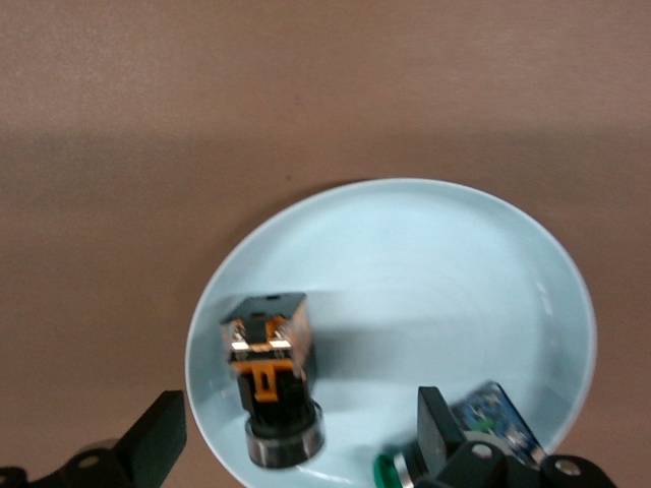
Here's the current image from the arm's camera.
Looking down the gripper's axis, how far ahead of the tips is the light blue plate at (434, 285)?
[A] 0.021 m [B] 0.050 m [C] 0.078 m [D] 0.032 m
[A]
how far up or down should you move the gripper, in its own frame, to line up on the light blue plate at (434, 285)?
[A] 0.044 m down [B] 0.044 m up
[B]
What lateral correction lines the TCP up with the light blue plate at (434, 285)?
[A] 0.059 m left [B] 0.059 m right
[B]
